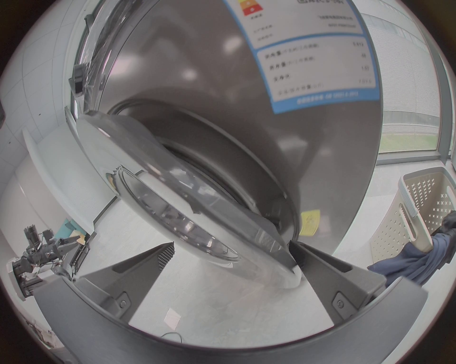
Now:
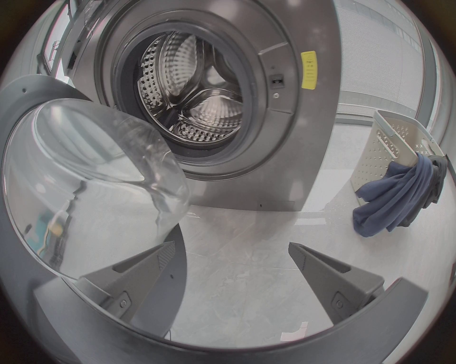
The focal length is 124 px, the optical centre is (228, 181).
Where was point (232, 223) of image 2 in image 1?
[242, 283]
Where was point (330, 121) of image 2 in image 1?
[331, 248]
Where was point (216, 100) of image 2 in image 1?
hidden
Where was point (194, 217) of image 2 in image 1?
[209, 269]
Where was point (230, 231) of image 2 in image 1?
[239, 290]
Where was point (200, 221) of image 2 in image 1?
[213, 274]
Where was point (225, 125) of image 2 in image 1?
hidden
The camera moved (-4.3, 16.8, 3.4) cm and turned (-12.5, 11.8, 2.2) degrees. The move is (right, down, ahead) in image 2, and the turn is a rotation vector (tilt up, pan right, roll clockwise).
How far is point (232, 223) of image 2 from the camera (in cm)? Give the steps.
In image 1: (242, 283)
Lens distortion: too large to triangulate
Depth: about 52.9 cm
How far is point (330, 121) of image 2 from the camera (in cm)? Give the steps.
In image 1: (331, 248)
Lens distortion: too large to triangulate
Depth: about 16.2 cm
